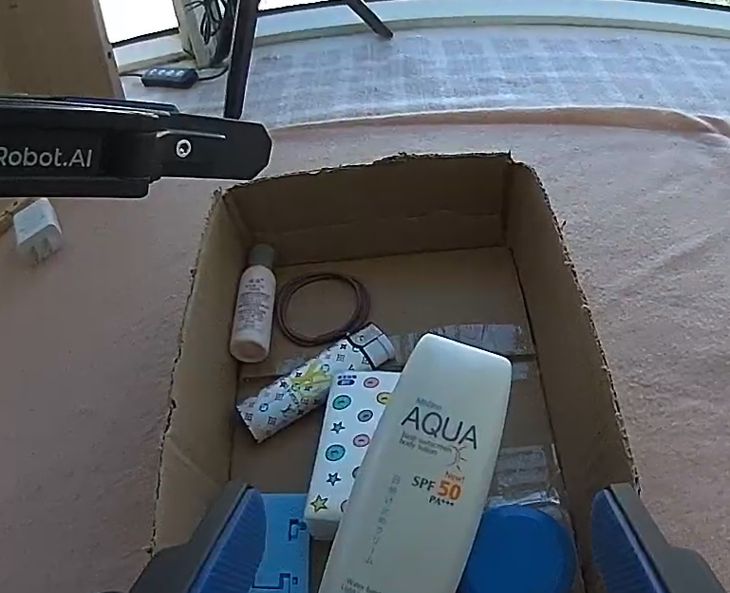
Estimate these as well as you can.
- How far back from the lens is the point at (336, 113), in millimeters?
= 451
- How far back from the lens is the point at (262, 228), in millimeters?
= 320
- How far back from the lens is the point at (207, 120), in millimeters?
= 155
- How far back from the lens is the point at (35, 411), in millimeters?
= 303
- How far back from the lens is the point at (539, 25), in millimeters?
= 530
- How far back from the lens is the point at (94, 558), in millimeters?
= 242
